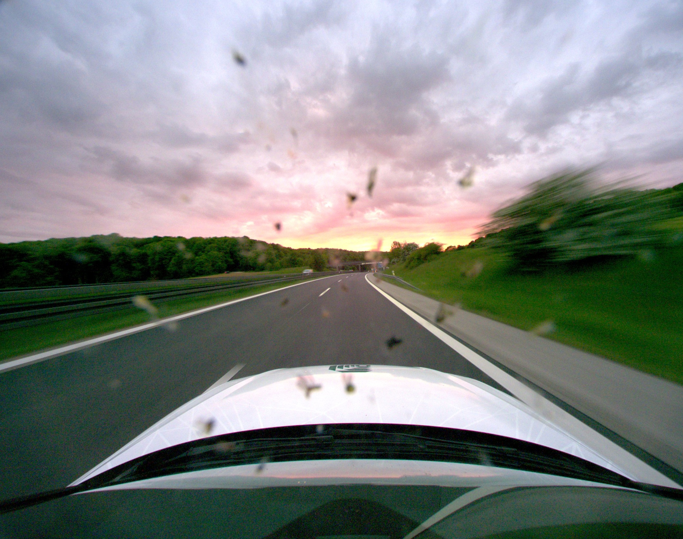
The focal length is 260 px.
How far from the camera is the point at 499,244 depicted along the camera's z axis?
13006mm

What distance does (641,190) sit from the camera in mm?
9999

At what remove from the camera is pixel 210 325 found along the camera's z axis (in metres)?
7.19

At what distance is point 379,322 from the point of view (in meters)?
7.24

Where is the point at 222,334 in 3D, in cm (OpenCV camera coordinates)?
(-298, 158, 614)

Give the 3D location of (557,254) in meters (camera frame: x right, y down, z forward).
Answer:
(10.29, -0.63, 12.45)

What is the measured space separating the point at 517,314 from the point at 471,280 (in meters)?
8.21

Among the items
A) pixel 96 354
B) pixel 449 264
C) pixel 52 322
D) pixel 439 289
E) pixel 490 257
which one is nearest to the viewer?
pixel 96 354

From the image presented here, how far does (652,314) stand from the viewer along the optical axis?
610 centimetres

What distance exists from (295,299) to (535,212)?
1283 cm

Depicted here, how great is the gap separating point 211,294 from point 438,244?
3493 centimetres

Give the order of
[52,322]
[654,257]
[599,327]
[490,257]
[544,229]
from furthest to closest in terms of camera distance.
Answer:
[490,257], [544,229], [654,257], [52,322], [599,327]

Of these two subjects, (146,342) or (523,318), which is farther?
(523,318)

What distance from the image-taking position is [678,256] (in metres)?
7.70

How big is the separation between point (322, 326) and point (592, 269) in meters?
10.8

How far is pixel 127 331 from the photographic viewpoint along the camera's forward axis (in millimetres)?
6434

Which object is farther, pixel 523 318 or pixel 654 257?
pixel 654 257

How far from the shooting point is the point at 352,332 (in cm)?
617

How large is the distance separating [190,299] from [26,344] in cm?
687

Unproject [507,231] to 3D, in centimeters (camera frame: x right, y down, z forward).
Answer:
(792, -177, 1256)

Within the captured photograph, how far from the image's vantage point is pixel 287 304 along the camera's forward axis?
448 inches

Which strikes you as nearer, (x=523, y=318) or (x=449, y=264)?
(x=523, y=318)

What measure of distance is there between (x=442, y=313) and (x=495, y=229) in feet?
26.2
